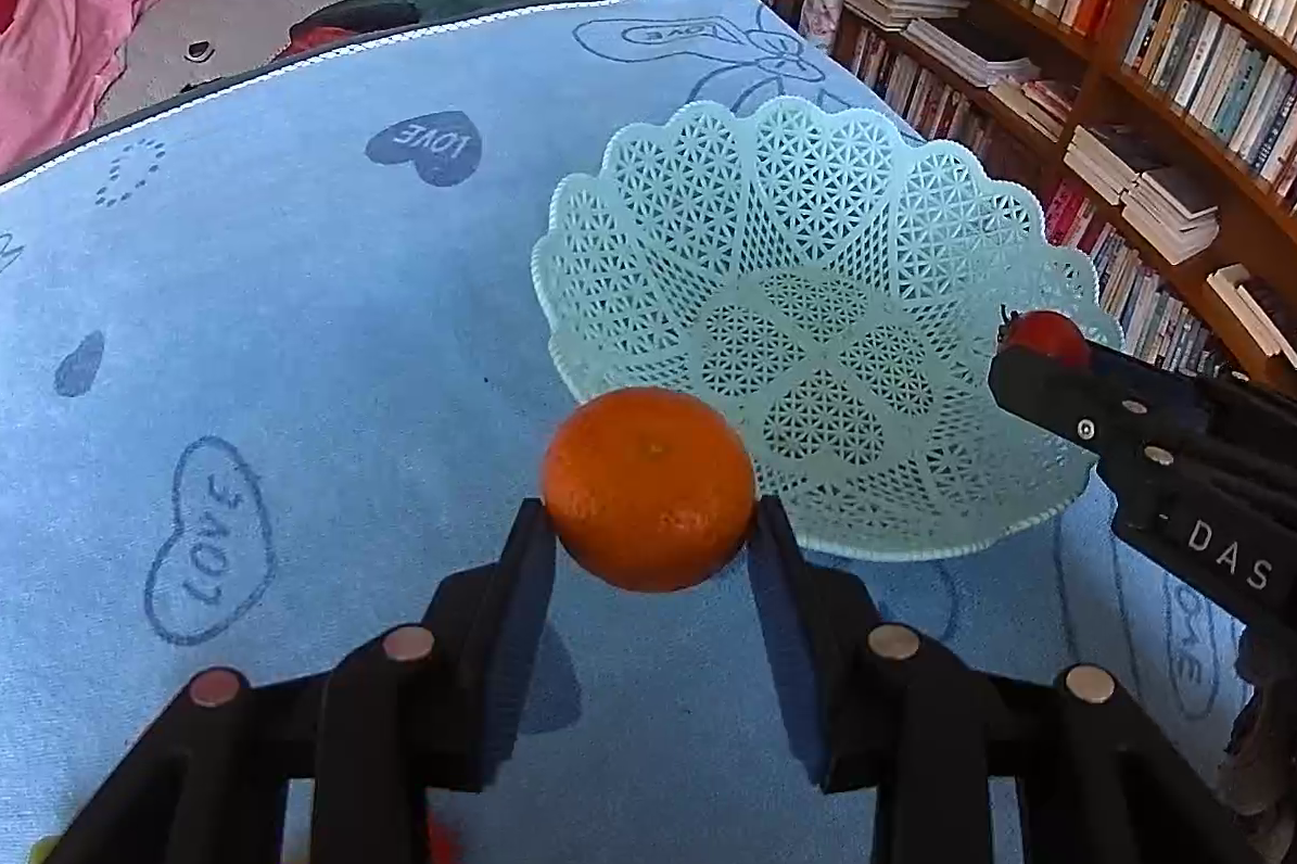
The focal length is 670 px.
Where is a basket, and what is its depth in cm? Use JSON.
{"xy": [658, 236], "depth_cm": 27.4}
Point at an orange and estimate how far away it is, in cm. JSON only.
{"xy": [646, 486], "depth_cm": 10.8}
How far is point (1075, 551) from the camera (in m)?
0.211
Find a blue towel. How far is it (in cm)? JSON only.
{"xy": [310, 325], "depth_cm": 25.7}
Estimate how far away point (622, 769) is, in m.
0.168
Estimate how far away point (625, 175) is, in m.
0.264
